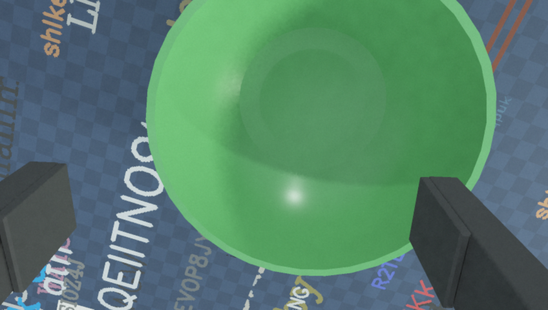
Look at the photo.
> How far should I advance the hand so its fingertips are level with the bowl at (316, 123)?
87 millimetres
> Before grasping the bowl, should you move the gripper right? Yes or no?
yes
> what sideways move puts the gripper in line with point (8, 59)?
109 millimetres to the left
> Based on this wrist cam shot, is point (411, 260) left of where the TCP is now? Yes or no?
no
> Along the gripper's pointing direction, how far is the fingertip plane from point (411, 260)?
90 millimetres
